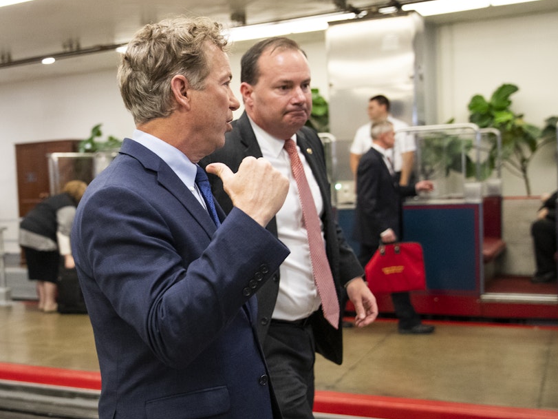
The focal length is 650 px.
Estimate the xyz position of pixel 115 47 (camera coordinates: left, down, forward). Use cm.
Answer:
(241, -238, 962)

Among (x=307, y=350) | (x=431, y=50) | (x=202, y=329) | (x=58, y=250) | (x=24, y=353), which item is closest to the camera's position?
(x=202, y=329)

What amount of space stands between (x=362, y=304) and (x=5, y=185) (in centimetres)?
1264

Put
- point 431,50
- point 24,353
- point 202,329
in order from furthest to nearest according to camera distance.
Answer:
point 431,50
point 24,353
point 202,329

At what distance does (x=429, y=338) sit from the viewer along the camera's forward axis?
540 centimetres

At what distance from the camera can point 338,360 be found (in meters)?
2.39

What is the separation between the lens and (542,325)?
5.71 metres

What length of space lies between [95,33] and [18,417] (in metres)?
5.73

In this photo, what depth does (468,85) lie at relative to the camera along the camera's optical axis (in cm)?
963

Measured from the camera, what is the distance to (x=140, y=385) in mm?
1258

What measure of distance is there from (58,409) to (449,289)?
346 centimetres

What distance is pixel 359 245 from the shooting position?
6.43 m

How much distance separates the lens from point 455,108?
9.73 metres

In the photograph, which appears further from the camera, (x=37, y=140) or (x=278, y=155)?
(x=37, y=140)

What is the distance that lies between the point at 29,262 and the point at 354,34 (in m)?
4.62

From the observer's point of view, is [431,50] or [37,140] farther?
[37,140]

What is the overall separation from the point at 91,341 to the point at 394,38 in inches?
187

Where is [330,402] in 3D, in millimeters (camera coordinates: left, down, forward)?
(-306, 1144, 3883)

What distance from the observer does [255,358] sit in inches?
54.0

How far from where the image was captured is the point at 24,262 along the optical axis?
1146 centimetres

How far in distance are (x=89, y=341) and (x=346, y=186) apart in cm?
312

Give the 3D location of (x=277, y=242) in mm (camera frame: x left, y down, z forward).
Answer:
(3, 62, 1212)

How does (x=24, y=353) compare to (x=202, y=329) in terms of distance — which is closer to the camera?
(x=202, y=329)
